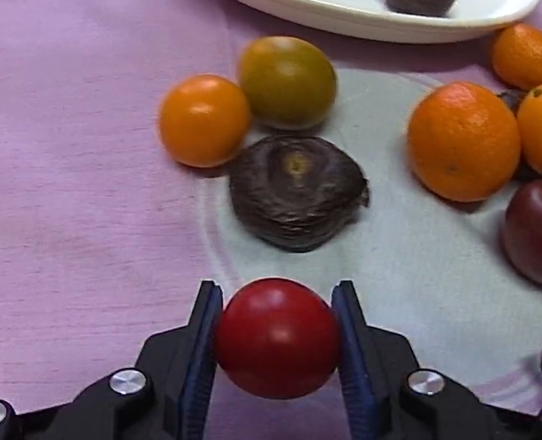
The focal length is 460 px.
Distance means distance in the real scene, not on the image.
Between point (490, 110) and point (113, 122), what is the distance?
6.00 inches

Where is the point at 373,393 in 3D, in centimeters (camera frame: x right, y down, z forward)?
(1.9, 3.2, 8.0)

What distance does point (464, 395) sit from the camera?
7.4 cm

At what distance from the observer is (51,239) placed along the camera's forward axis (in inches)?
6.22

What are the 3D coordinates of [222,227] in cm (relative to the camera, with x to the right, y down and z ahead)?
(-1.7, 0.3, 16.5)

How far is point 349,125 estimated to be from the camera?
0.193 meters

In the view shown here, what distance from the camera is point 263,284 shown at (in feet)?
0.360

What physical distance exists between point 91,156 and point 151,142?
0.085 feet

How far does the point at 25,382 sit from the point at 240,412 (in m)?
0.072

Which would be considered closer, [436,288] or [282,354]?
[282,354]

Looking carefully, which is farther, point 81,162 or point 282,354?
point 81,162

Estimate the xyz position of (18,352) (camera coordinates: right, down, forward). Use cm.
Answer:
(-8.6, 4.7, 13.6)

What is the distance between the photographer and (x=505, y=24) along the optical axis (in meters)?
0.192

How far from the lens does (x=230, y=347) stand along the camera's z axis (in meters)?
0.104

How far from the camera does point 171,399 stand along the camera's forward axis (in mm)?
80

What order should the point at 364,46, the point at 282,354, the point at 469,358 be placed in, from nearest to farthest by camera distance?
the point at 282,354 < the point at 469,358 < the point at 364,46

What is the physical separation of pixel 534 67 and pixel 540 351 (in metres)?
0.135

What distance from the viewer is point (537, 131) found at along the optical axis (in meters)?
0.147

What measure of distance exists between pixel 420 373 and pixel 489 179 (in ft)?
0.323

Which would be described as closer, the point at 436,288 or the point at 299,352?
the point at 299,352

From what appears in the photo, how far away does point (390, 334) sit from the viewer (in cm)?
9.6

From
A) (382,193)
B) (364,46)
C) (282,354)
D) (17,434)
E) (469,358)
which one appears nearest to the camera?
(17,434)

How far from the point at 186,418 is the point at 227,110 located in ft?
0.371
